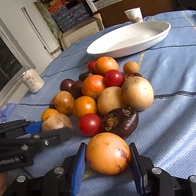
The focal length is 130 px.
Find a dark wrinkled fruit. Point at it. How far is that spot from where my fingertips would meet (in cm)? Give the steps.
Where the fingertips would meet: at (109, 149), depth: about 12.9 cm
Dark wrinkled fruit: at (121, 120), depth: about 14.9 cm
Ahead = object depth - fingertip depth = 14.9 - 12.9 = 2.0 cm
Right of the fingertips: about 1.4 cm
Down from the fingertips: about -2.8 cm
Total distance = sqrt(ahead^2 + right^2 + down^2) = sqrt(2.0^2 + 1.4^2 + (-2.8)^2) = 3.7 cm
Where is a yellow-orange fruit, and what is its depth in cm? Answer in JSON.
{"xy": [108, 156], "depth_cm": 10.2}
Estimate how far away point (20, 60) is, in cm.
119.4
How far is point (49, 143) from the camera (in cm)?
14.0
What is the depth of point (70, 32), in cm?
138.8
